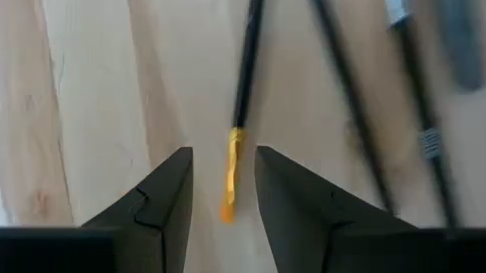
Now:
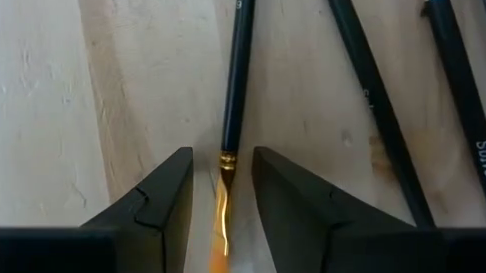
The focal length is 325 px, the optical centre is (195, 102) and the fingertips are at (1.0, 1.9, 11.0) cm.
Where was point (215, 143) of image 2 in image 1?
[228, 120]
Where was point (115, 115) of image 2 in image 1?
[155, 99]
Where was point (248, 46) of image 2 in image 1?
[254, 54]
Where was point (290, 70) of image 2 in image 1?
[287, 68]
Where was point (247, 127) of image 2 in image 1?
[252, 110]
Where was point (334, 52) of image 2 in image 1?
[322, 57]
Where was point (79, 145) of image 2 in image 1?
[128, 120]
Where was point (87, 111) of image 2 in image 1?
[134, 96]
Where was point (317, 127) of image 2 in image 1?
[305, 114]
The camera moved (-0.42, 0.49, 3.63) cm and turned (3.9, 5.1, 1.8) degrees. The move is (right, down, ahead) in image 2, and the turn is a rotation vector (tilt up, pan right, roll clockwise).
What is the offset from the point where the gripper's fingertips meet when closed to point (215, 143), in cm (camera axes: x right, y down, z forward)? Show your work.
Match in image 1: (228, 120)
Lens distortion: small
Corrected for the turn = (228, 120) rotated by (-3.9, -5.1, -1.8) degrees = (200, 142)
Shift in x = 200 - 215 = -15 px
Pixels from centre = 200 - 195 = 5 px
Depth = (focal length * move right - pixels from centre * move ahead) / shift = (325 * (-0.42) - 5 * 3.63) / (-15) = (-136.5 - 18.15) / (-15) = -154.65 / (-15) = 10.3 cm
Right of the camera = (x - centre x) * depth / focal length = (215 - 195) * 10.3 / 325 = 0.6 cm
Down from the camera = (y - centre y) * depth / focal length = (143 - 102) * 10.3 / 325 = 1.3 cm
Offset = (right, down, depth) - fingertips = (0.6, 1.3, 10.3) - (1.0, 1.9, 11.0) = (-0.4, -0.6, -0.7) cm
Between the fingers? yes
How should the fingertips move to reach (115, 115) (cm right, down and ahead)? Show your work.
Match in image 1: (155, 99)
Lens distortion: small, but the point shifts too little to triangulate reliably
Estimated depth ~ 10.8 cm
Right of the camera = (x - centre x) * depth / focal length = (115 - 195) * 10.8 / 325 = -2.7 cm
Down from the camera = (y - centre y) * depth / focal length = (115 - 102) * 10.8 / 325 = 0.4 cm
Offset = (right, down, depth) - fingertips = (-2.7, 0.4, 10.8) - (1.0, 1.9, 11.0) = (-3.7, -1.5, -0.2) cm
Between the fingers? maybe
